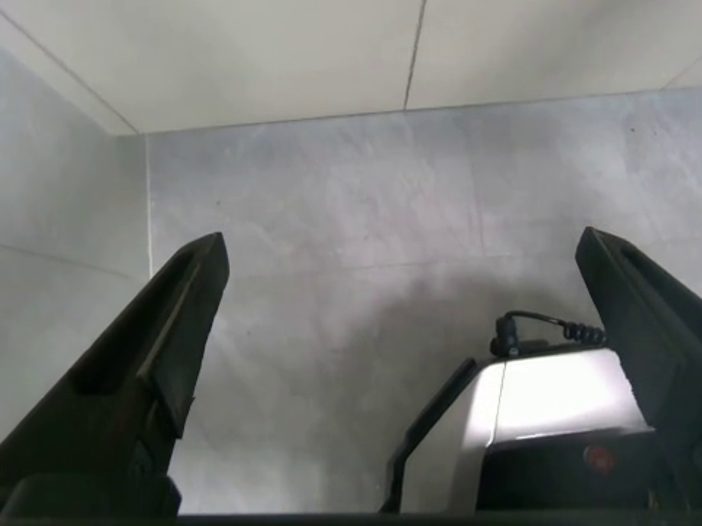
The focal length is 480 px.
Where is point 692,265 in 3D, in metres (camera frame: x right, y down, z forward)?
(0.573, 0.004, 0.777)

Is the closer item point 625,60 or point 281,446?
point 625,60

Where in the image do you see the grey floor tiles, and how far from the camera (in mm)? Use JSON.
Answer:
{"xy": [386, 205], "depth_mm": 803}

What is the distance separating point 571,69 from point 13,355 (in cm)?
74.5

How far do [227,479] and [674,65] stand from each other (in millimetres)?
909

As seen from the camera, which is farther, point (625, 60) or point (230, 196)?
point (230, 196)

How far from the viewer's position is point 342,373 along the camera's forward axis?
76.7 centimetres

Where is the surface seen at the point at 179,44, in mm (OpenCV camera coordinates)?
(-177, -225, 502)

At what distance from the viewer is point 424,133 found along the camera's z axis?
0.818 meters

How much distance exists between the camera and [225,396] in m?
0.771

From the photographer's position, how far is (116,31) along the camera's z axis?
1.551 feet

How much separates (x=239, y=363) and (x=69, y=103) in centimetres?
43.1

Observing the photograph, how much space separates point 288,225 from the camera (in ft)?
2.630

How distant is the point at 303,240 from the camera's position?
0.798 m

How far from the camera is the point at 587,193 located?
0.797 metres

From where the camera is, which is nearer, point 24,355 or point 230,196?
point 24,355

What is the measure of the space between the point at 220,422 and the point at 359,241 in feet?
1.198

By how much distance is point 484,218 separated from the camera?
0.795 metres
